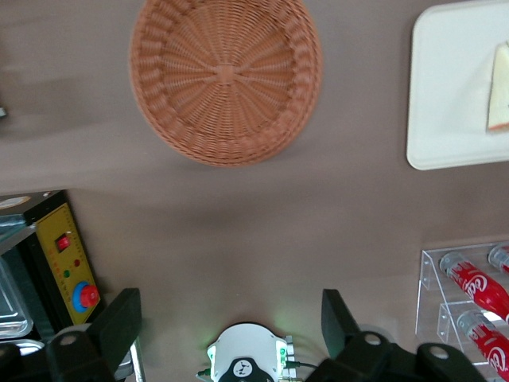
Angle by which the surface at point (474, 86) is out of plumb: 90°
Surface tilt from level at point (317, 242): 0°
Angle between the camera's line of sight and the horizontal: 70°
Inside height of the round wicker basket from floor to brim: 4.4 centimetres
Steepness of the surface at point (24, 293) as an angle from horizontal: 2°
